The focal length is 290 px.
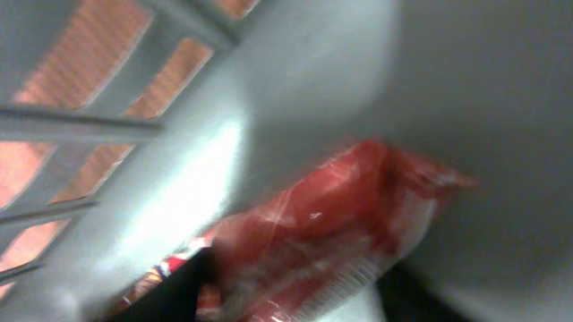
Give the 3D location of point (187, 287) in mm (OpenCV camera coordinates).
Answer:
(-25, 32, 73)

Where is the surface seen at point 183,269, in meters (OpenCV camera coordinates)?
(-0.028, 0.028, 0.076)

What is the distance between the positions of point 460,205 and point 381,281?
0.118 feet

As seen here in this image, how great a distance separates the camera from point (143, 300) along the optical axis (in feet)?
0.201

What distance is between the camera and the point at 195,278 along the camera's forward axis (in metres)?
0.077

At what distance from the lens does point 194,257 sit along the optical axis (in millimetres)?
83

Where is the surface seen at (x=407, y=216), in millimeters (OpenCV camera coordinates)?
(31, 14, 76)

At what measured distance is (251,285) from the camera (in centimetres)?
8.0

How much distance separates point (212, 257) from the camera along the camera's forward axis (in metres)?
0.088

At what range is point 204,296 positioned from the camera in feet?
0.276

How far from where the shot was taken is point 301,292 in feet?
0.255

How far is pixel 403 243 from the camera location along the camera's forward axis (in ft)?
0.252

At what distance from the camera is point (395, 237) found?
75mm
